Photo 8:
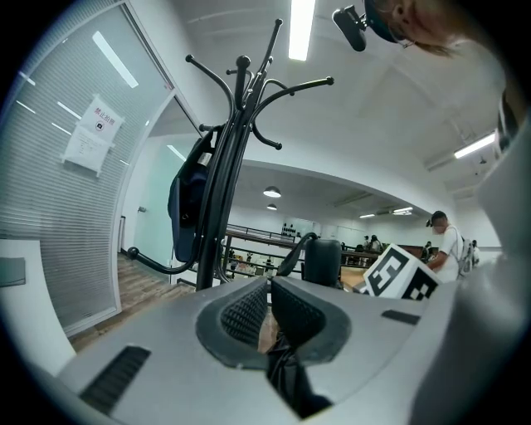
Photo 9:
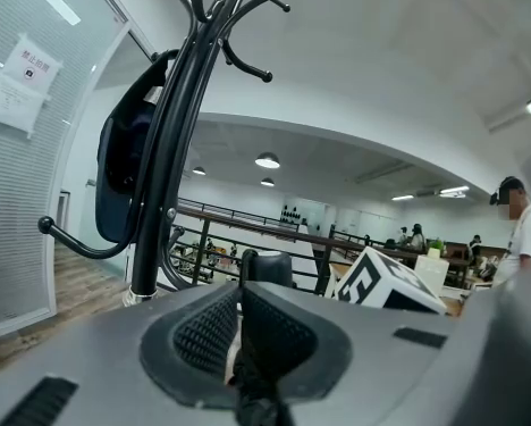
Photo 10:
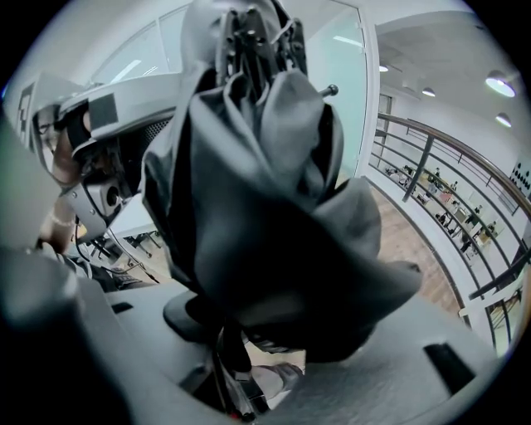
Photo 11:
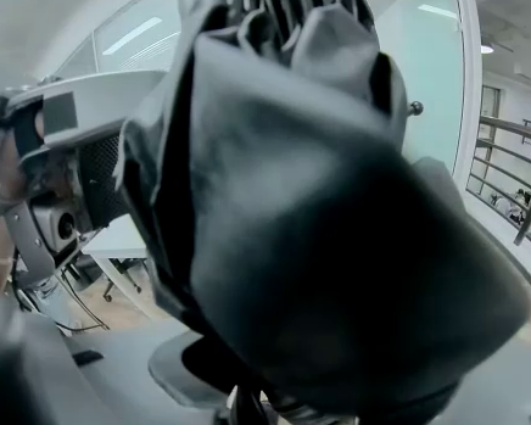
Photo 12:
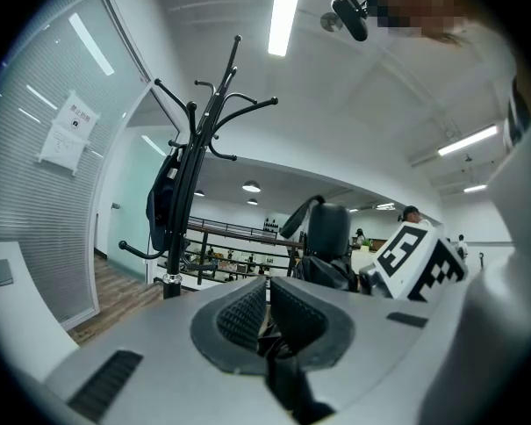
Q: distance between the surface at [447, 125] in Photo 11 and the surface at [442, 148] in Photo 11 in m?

0.23

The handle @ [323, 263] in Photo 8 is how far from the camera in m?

0.12

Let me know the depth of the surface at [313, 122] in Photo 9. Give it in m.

1.69

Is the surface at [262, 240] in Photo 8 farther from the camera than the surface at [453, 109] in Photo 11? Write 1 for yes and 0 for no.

1

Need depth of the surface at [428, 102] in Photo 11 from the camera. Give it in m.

1.21

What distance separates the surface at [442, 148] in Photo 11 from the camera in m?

1.18

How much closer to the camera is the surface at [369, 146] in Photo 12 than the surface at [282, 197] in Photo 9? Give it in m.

2.09

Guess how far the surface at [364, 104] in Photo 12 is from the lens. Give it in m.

1.70

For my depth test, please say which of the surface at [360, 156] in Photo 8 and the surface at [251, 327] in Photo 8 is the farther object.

surface at [360, 156] in Photo 8

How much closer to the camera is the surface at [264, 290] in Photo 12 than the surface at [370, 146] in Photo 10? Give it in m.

1.17

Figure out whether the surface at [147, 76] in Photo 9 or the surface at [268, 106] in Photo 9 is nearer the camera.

surface at [147, 76] in Photo 9

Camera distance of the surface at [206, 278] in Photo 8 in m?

0.20

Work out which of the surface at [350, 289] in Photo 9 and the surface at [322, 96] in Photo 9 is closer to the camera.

surface at [350, 289] in Photo 9

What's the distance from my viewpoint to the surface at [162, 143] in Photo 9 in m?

0.16

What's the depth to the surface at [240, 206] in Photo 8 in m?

3.74

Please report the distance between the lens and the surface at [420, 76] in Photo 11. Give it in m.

1.19

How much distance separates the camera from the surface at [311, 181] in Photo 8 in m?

3.32

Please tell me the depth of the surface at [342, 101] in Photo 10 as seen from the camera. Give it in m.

1.29

